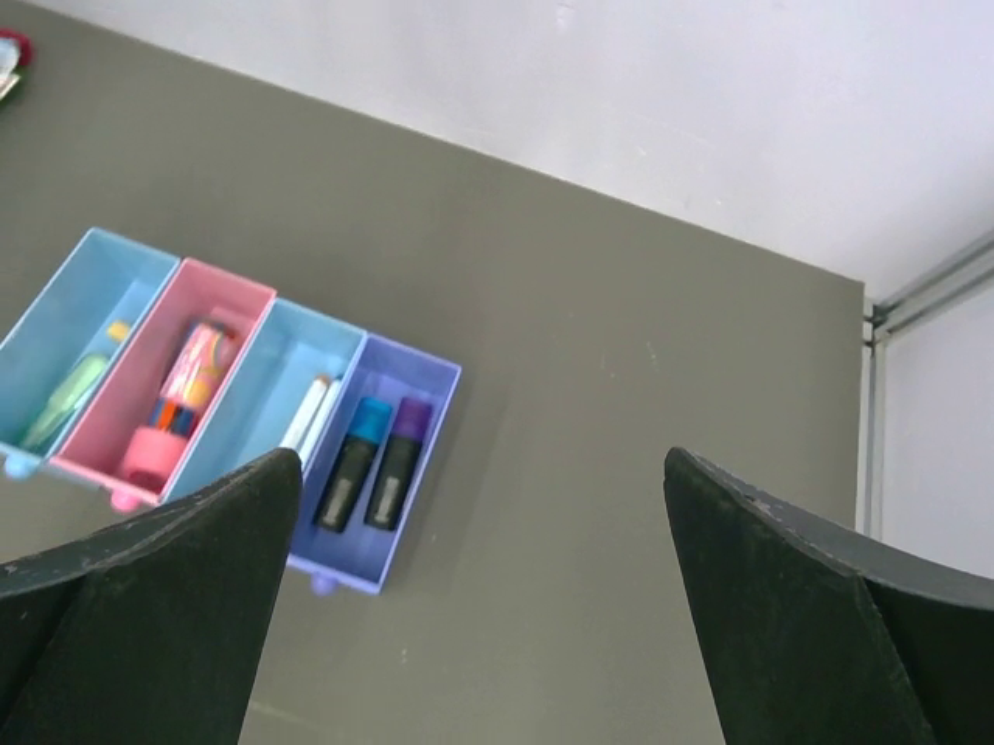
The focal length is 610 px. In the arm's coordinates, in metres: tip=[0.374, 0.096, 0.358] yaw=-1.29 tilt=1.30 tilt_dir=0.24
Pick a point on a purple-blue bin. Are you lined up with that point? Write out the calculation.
Purple-blue bin: at (353, 557)
Where the gripper would land if lowered vertically: (417, 587)
Error right in the image ≈ -0.049 m
Error up in the image ≈ 0.019 m
Image right, in the arm's axes = (cos(yaw), sin(yaw)) = (cos(-1.29), sin(-1.29)) = (0.277, -0.961)
Image up, in the arm's axes = (-sin(yaw), cos(yaw)) = (0.961, 0.277)
Move = error right × image right + error up × image up = -0.049 × (0.277, -0.961) + 0.019 × (0.961, 0.277) = (0.005, 0.052) m
Goal = tip + move = (0.374, 0.096) + (0.005, 0.052) = (0.379, 0.148) m
Distance to move = √(0.005² + 0.052²) = 0.052 m
Lined up (within 0.02 m)? 0.052 ≥ 0.02, so no
